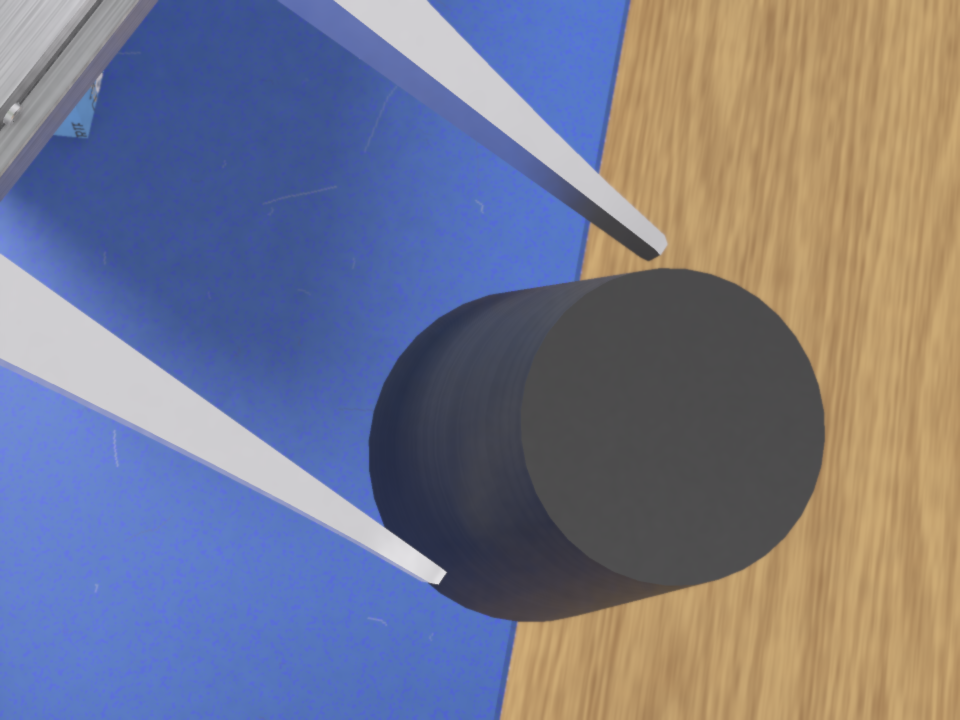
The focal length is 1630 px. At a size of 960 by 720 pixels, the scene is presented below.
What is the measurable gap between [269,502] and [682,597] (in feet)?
3.343

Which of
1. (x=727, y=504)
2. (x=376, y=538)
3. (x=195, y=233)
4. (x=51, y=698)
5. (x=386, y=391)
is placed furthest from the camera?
(x=195, y=233)

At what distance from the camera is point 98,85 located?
2.094 feet

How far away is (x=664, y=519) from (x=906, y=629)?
4.301 ft

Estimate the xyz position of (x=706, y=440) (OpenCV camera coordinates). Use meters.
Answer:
(0.041, 0.015, 0.298)

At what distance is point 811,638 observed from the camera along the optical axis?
152.8 centimetres

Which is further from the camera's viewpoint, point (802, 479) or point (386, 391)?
point (386, 391)

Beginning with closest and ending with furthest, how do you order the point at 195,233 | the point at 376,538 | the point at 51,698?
1. the point at 376,538
2. the point at 51,698
3. the point at 195,233

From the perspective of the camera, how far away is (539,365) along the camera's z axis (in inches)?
11.54

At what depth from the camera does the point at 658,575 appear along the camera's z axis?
0.294 metres

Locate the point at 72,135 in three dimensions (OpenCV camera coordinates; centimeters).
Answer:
(-15.7, -8.7, 63.0)

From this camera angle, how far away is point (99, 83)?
2.098ft

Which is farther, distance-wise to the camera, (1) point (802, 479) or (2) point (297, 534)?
(2) point (297, 534)

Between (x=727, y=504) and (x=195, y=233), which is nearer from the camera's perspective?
(x=727, y=504)

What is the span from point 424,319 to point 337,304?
3.3cm

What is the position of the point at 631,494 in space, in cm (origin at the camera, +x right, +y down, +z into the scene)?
(2.7, 2.4, 29.4)

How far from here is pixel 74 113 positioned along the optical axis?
615 mm

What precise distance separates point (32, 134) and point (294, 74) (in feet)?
1.069

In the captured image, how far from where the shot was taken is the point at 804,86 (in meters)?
1.778

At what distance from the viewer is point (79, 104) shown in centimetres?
61.5

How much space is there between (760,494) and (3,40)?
0.564ft

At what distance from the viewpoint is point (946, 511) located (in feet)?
5.190

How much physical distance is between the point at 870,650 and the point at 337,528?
4.191ft
